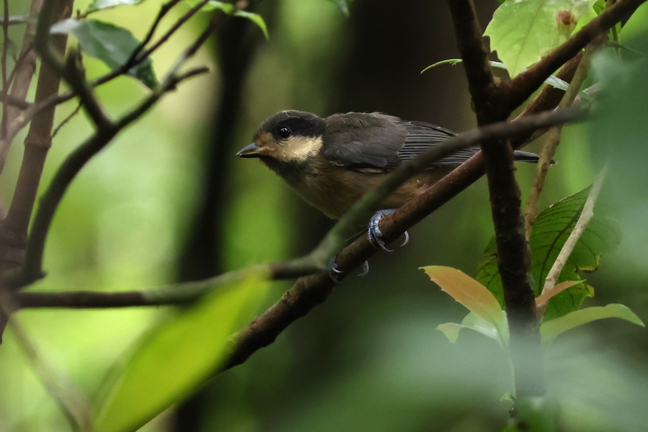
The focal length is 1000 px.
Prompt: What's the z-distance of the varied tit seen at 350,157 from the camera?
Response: 418 mm.

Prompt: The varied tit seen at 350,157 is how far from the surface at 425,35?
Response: 97 mm.

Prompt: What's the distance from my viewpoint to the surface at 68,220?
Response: 558 mm.

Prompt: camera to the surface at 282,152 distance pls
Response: 424 mm.

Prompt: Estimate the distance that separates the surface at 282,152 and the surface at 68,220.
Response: 185 mm.

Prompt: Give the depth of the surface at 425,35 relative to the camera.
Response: 482 mm.

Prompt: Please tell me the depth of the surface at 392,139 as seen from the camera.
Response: 426 mm.

